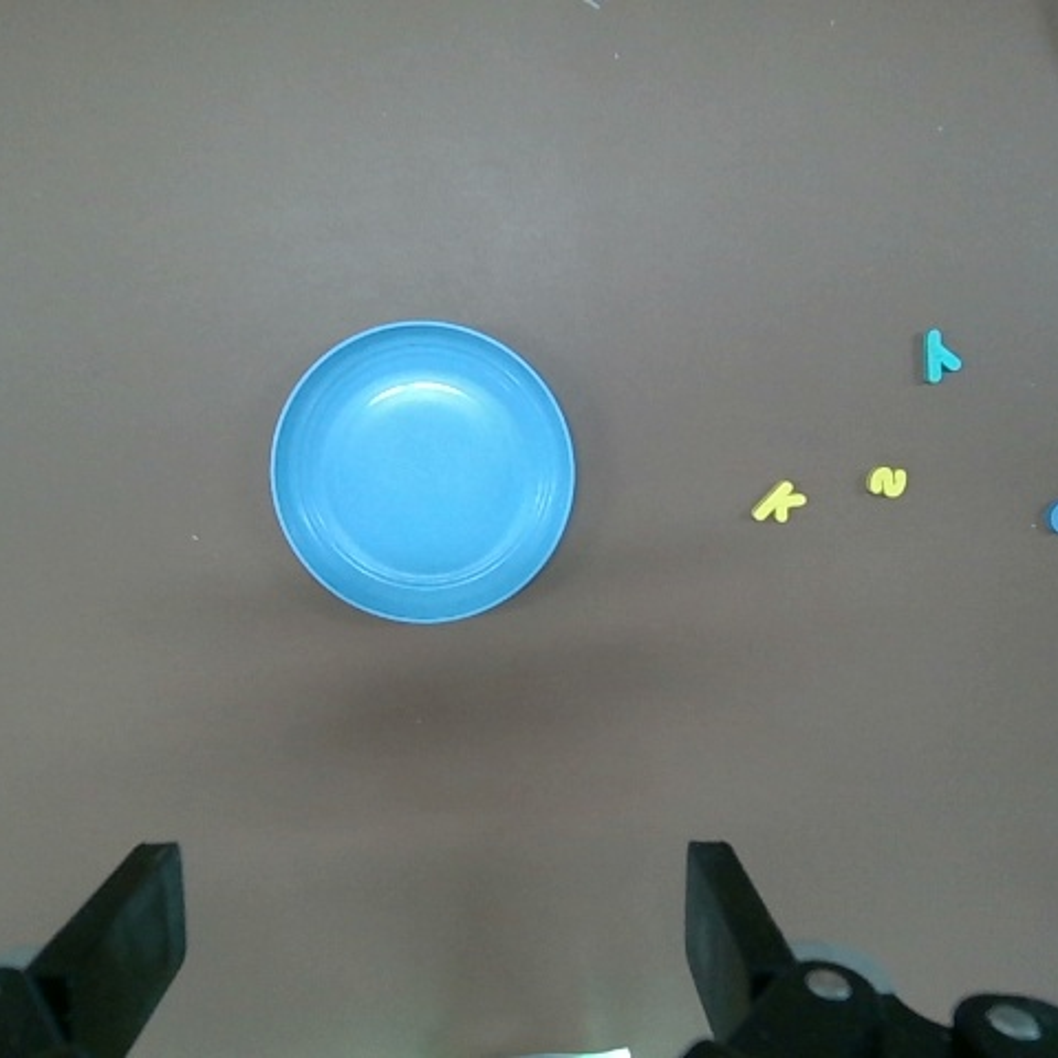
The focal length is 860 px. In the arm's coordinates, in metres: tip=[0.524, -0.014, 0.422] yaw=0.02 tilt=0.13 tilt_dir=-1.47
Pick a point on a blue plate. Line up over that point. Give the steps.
Blue plate: pixel (424, 450)
Spot straight below the gripper: (468, 493)
Offset right in the picture ≈ -0.029 m
Offset up in the picture ≈ 0.029 m
Picture right, in the arm's axes = (cos(yaw), sin(yaw)) = (cos(0.02), sin(0.02)) = (1.000, 0.020)
Picture up, in the arm's axes = (-sin(yaw), cos(yaw)) = (-0.020, 1.000)
Move = offset right × picture right + offset up × picture up = -0.029 × (1.000, 0.020) + 0.029 × (-0.020, 1.000) = (-0.030, 0.028) m
Target = tip + move = (0.524, -0.014) + (-0.030, 0.028) = (0.494, 0.014) m
Length of the move = √((-0.030)² + 0.028²) = 0.041 m
Lined up before moving (within 0.02 m)? 0.041 ≥ 0.02, so no
